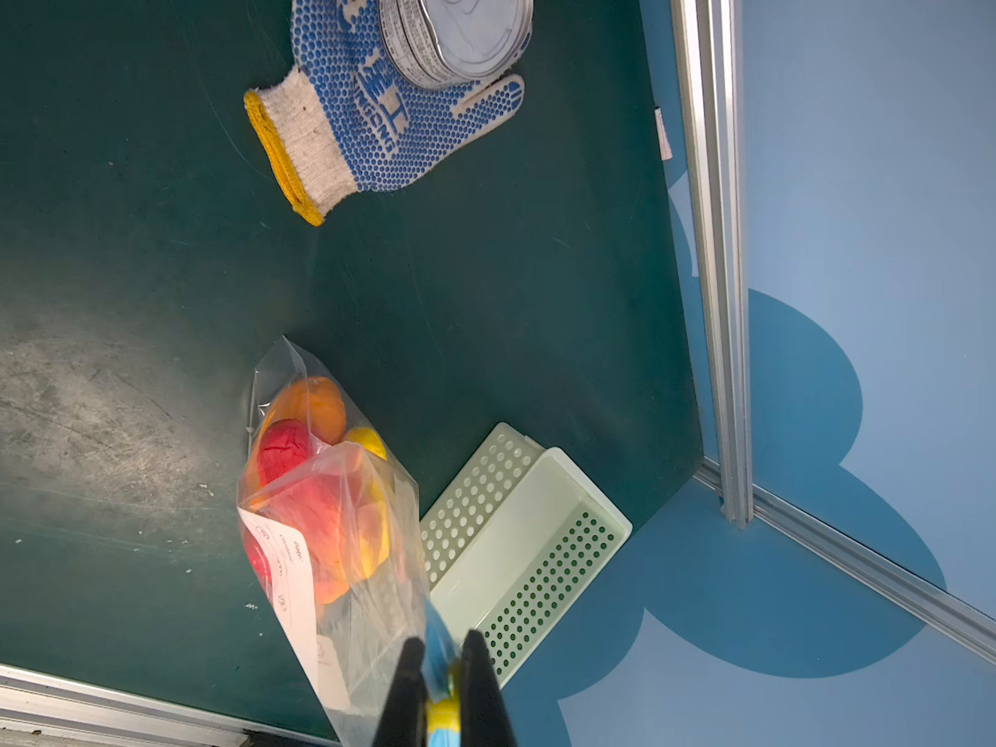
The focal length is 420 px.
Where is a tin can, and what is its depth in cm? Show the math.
Location: (452, 42)
Edge pixels: (385, 44), (524, 44)
Size in pixels = 524 − 385 = 139 px
Actual size ≈ 8.5 cm
Distance from the camera = focal length × actual size ÷ size in pixels = 420 × 8.5 ÷ 139 = 25.7 cm
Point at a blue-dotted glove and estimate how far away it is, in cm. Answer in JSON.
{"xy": [356, 131], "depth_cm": 28.0}
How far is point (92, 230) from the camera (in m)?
0.248
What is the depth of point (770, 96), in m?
0.315
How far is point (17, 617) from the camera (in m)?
0.324
